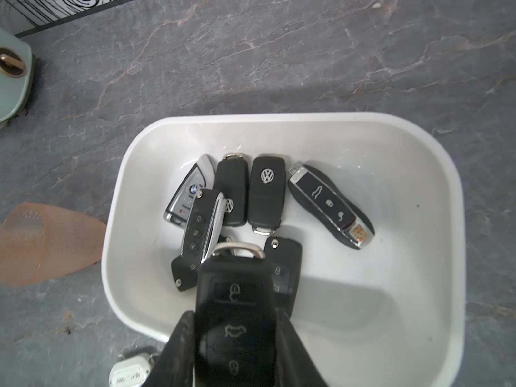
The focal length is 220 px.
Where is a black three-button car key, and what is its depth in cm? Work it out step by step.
Pixel: (236, 309)
Opposite edges: (194, 313), (275, 315)
Size in pixels = √((275 - 194)² + (315 - 313)²) = 81 px
Actual size ≈ 3.1 cm
Depth = focal length × actual size / size in pixels = 220 × 3.1 / 81 = 8.4 cm
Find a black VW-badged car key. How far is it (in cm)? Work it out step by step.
Pixel: (232, 170)
Opposite edges: (229, 225), (231, 153)
Size in pixels = √((231 - 229)² + (225 - 153)²) = 72 px
Actual size ≈ 6.9 cm
Depth = focal length × actual size / size in pixels = 220 × 6.9 / 72 = 21.1 cm
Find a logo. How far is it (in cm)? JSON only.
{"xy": [266, 173], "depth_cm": 20.2}
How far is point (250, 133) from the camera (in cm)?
18.1
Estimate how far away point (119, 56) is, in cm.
32.5
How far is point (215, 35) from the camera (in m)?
0.27
